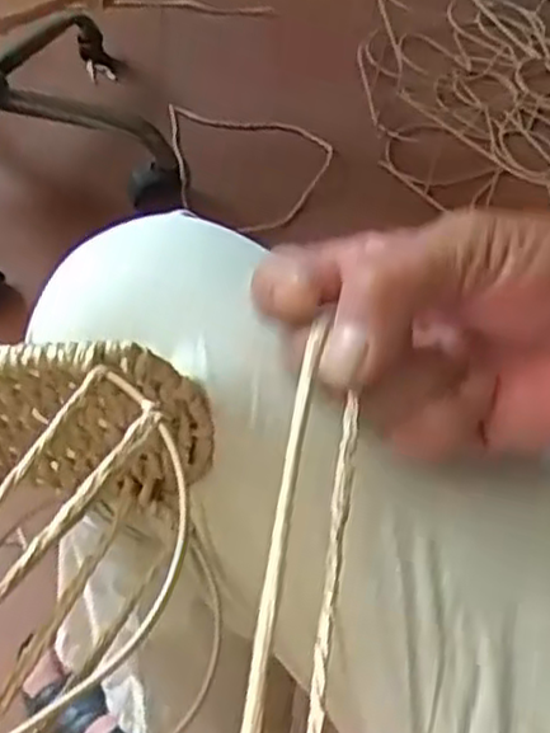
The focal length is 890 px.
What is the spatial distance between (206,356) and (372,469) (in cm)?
7.6

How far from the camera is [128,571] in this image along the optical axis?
45.0 centimetres

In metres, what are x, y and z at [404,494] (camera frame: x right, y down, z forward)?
(0.048, 0.047, 0.350)

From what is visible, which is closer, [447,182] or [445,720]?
[445,720]

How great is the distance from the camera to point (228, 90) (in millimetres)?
1205

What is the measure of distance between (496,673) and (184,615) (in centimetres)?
15.4

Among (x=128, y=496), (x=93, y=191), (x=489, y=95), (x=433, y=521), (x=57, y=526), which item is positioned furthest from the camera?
(x=489, y=95)

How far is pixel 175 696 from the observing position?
47.7cm

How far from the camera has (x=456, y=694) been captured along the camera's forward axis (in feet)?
1.162

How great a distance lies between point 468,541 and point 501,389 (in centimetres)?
6.8

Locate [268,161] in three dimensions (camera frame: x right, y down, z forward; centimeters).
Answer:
(-0.8, -25.3, 108.6)

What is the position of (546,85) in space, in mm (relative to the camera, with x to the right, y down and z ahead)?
(342, -353, 1115)

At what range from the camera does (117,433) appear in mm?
363

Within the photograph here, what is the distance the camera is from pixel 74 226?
40.20 inches

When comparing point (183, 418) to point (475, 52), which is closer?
point (183, 418)

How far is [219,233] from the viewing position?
0.395m

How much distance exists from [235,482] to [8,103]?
727 mm

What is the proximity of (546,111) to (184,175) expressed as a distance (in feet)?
1.540

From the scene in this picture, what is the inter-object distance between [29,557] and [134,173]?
2.575 feet

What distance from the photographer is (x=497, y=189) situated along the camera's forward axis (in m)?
1.110

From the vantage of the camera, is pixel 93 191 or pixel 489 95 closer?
pixel 93 191

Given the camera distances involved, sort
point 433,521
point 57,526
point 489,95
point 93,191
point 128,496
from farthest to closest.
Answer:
1. point 489,95
2. point 93,191
3. point 128,496
4. point 433,521
5. point 57,526

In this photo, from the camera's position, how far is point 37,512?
1.346ft
